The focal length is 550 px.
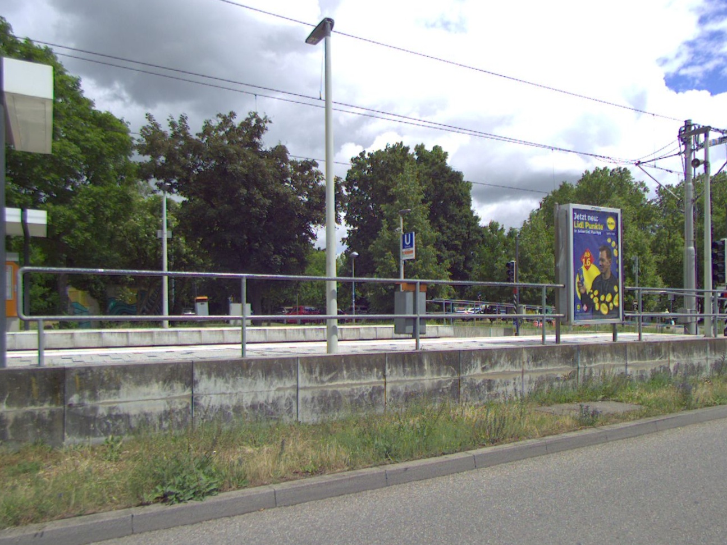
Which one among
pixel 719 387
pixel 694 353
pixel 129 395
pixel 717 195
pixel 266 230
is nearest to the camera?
pixel 129 395

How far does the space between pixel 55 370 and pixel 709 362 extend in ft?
34.6

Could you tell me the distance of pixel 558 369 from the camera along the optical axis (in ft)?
27.9

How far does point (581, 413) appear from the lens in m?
6.44

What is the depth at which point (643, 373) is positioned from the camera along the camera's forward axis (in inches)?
379

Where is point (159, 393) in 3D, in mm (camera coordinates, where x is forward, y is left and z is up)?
(5527, 2083, -1181)

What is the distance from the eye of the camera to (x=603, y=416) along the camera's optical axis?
22.0 feet

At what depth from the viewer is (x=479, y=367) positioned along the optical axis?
7.78 metres

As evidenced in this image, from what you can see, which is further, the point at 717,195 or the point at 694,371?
the point at 717,195

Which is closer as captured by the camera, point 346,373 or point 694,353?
point 346,373

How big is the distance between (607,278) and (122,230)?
87.3ft

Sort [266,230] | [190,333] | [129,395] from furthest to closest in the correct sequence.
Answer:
[266,230]
[190,333]
[129,395]

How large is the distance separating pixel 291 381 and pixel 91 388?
2089 mm

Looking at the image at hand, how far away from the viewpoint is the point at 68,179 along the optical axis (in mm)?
23053

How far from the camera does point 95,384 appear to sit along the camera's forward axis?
524 cm

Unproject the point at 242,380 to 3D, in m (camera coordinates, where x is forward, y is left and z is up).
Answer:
(5.97, 1.33, -1.14)

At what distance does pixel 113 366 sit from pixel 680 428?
6519 millimetres

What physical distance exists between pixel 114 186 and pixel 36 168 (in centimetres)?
326

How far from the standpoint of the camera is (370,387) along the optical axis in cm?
678

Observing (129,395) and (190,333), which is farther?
(190,333)

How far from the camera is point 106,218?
84.8 feet

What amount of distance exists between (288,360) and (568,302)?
4.88 metres

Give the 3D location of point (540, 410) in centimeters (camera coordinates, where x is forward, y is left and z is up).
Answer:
(686, -220, -166)
